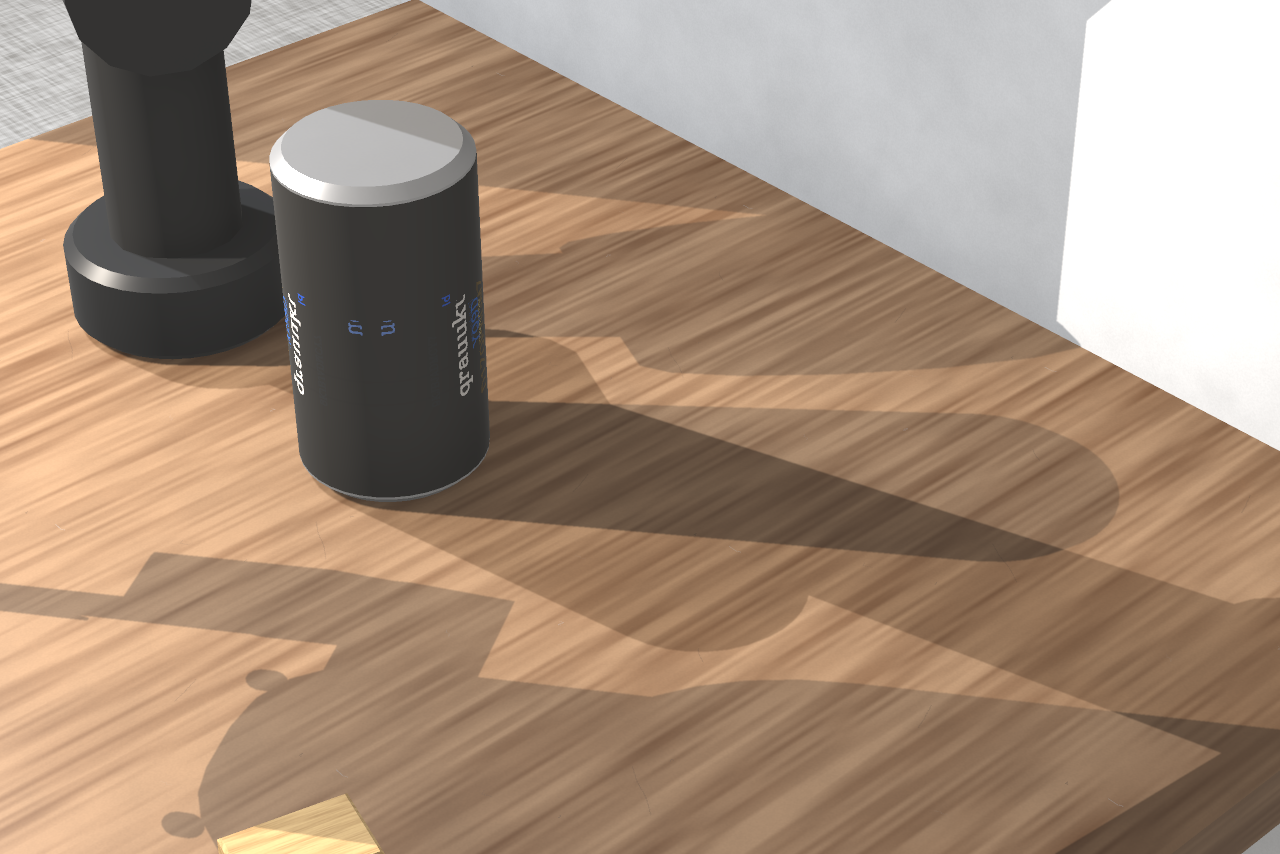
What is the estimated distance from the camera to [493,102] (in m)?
1.051

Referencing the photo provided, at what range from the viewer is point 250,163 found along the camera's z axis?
1007 millimetres

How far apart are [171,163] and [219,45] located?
53mm

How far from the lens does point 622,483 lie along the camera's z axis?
822mm

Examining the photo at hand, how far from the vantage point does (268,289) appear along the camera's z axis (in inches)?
34.91

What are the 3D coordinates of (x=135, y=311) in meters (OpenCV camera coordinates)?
(-0.183, -0.042, 0.870)

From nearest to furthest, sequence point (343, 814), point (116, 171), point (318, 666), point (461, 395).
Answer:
point (343, 814)
point (318, 666)
point (461, 395)
point (116, 171)

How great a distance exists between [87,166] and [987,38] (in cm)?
38.4

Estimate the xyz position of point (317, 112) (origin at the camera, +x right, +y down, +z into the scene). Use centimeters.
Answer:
(-10.5, -10.3, 78.3)

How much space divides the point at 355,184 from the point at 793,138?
0.896ft

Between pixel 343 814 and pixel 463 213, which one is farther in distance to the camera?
pixel 463 213

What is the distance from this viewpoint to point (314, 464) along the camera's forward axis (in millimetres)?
814

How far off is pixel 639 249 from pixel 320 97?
191 mm

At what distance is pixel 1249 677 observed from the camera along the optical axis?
739 mm

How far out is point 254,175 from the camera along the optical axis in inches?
39.30

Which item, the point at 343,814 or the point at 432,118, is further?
the point at 432,118

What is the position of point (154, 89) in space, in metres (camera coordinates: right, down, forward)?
(-0.169, -0.118, 0.837)

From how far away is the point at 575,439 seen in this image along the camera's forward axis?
843 mm

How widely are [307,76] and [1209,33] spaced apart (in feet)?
1.443

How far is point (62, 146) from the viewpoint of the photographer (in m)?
1.019

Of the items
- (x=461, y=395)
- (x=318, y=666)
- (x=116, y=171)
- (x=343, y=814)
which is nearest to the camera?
(x=343, y=814)

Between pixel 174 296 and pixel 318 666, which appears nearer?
pixel 318 666

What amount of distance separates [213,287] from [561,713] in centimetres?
23.6
